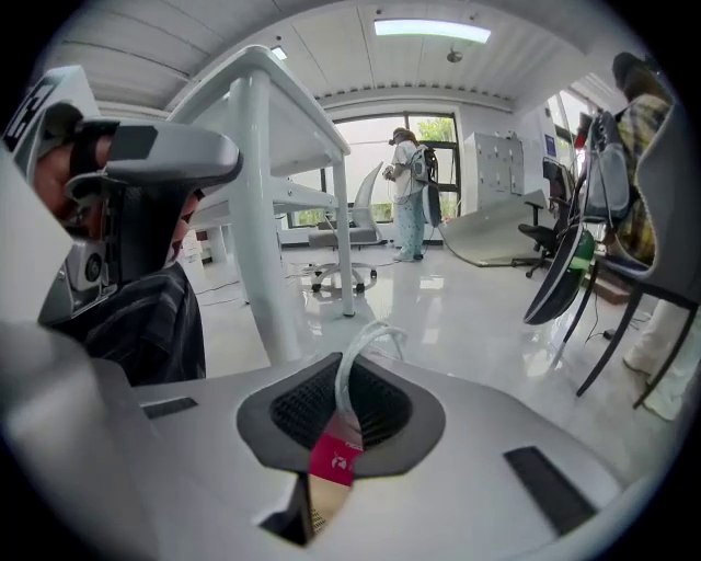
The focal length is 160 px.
Do you see a white table leg anywhere? -> yes
As seen in the photo, which lies farther from the camera: the spot at [196, 294] or the spot at [341, 313]? -> spot at [196, 294]
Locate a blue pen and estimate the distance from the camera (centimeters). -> no blue pen in view
